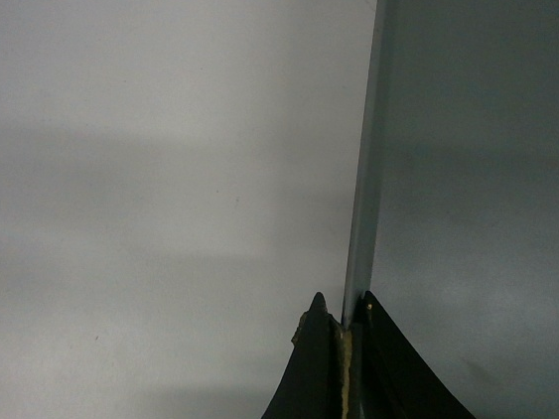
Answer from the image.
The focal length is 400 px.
How far apart, point to point, are the point at (125, 151) and the point at (515, 269), in millimeters?
Answer:
It comes to 140 millimeters.
Give me the depth of the point at (66, 269). Measure in millimeters.
Answer:
148 millimeters.
Along the viewing direction, how far away is the point at (125, 151), in millimeters?
Answer:
Around 159 millimeters.
Which is farther away in this picture, the point at (91, 108) or the point at (422, 277)?
Answer:
The point at (91, 108) lies farther out.
camera-to-point at (104, 232) minus camera-to-point at (515, 269), in millimeters?
Answer:
Estimated 51 millimeters.
Please report the distance between the lens and the point at (207, 161). Measure in millimeters.
Answer:
Close to 158 millimeters.
The point at (66, 269) from the point at (207, 161), distance, in millimeters?
Answer:
Around 64 millimeters.
